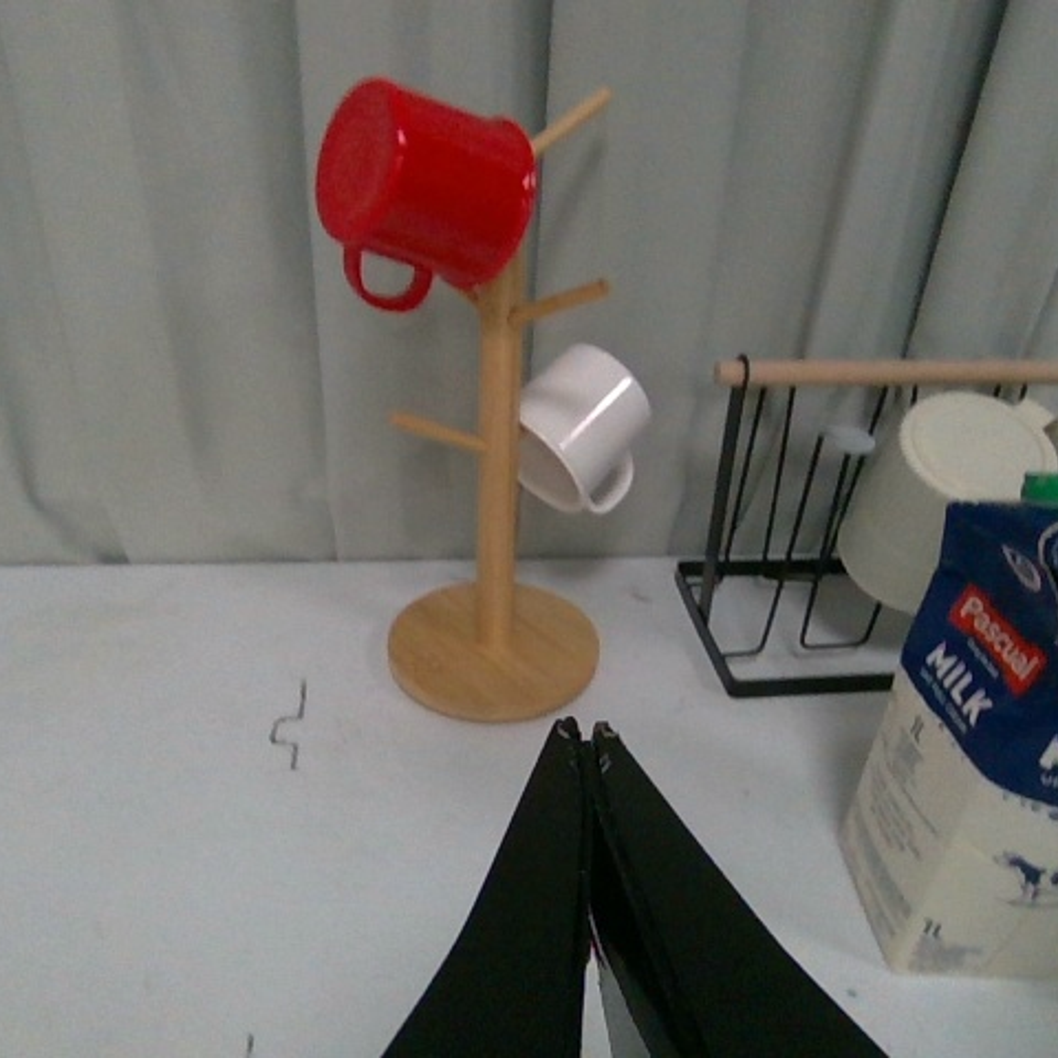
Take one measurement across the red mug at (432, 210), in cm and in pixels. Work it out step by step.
Real size ≈ 8.9 cm
Opposite edges: (317, 172), (520, 239)
Apparent size = √((520 − 317)² + (239 − 172)²) = 214 px
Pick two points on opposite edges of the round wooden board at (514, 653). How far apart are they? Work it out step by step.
Real size ≈ 12.1 cm
Opposite edges: (389, 653), (598, 653)
Apparent size = 598 − 389 = 209 px
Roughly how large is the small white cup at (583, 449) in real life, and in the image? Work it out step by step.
Real size ≈ 8.9 cm
Opposite edges: (582, 510), (587, 345)
Apparent size = √((587 − 582)² + (510 − 345)²) = 165 px
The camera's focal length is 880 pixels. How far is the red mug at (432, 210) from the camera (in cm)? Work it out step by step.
Depth = focal length × real size ÷ apparent size = 880 × 8.9 ÷ 214 = 36.6 cm
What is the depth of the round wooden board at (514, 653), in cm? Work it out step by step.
Depth = focal length × real size ÷ apparent size = 880 × 12.1 ÷ 209 = 50.9 cm
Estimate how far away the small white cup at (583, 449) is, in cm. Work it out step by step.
Depth = focal length × real size ÷ apparent size = 880 × 8.9 ÷ 165 = 47.5 cm
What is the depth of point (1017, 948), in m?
0.333
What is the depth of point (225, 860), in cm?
40.0
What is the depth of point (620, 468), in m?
0.512
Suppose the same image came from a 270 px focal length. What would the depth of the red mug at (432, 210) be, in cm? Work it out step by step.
Depth = focal length × real size ÷ apparent size = 270 × 8.9 ÷ 214 = 11.2 cm
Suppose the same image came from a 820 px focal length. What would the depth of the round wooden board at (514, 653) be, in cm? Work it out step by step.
Depth = focal length × real size ÷ apparent size = 820 × 12.1 ÷ 209 = 47.5 cm
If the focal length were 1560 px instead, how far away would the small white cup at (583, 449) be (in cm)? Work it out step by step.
Depth = focal length × real size ÷ apparent size = 1560 × 8.9 ÷ 165 = 84.1 cm
